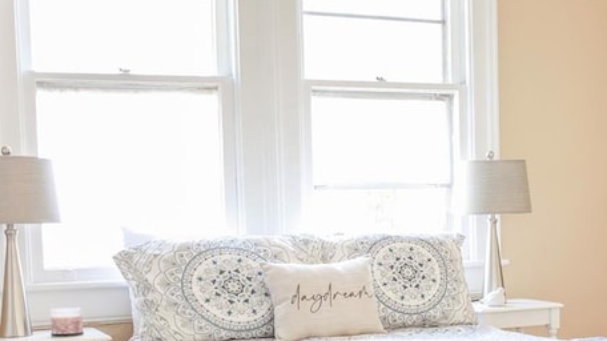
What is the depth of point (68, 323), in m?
3.389
